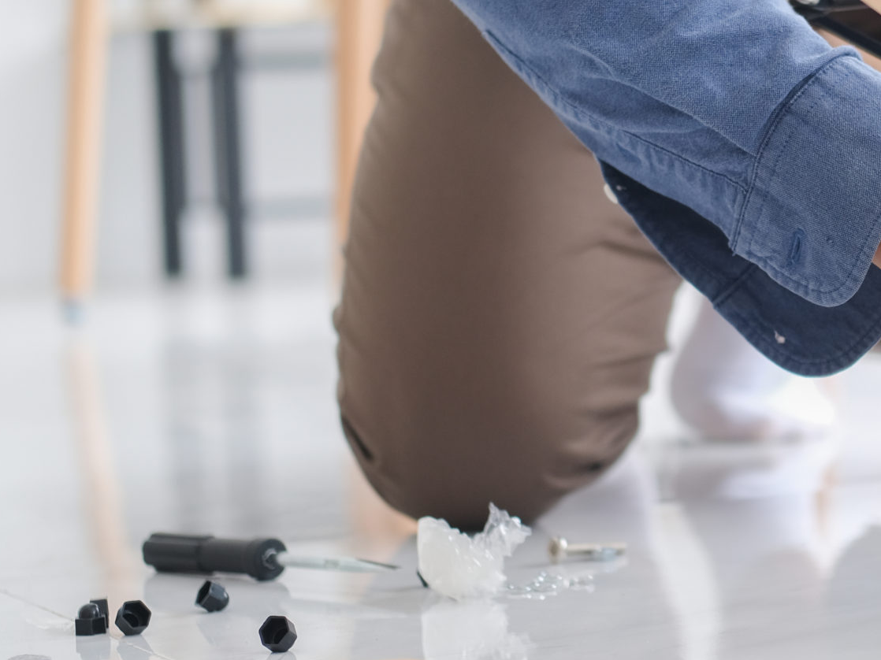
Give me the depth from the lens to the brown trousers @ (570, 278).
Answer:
134.5 centimetres
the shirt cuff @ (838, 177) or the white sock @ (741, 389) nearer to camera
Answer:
the shirt cuff
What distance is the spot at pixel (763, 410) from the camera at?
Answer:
154.3 centimetres
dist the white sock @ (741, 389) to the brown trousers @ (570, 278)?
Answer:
24.9 centimetres
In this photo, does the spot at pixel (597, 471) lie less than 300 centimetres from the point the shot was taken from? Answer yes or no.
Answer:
yes
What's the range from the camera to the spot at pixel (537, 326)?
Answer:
134.0 centimetres
